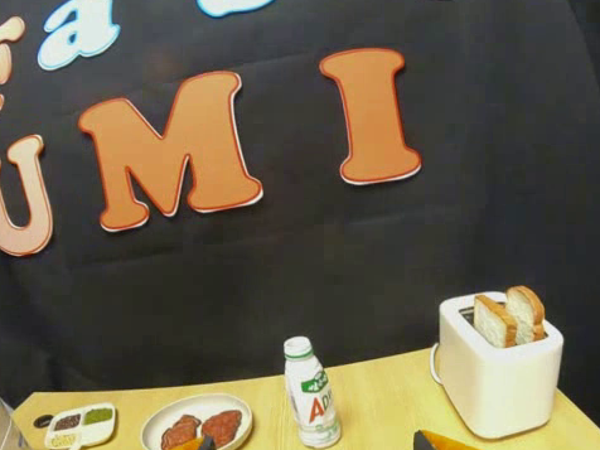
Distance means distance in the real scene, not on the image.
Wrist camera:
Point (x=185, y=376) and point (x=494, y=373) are 67.4 centimeters apart.
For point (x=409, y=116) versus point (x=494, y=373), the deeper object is point (x=409, y=116).
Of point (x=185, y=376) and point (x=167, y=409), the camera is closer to point (x=167, y=409).
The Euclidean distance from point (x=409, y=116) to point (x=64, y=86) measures 72.7 centimeters.
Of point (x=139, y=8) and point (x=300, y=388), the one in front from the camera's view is point (x=300, y=388).
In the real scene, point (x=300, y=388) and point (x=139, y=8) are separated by 87.8 centimeters, point to point.
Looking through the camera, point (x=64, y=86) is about 72.7 centimeters away.
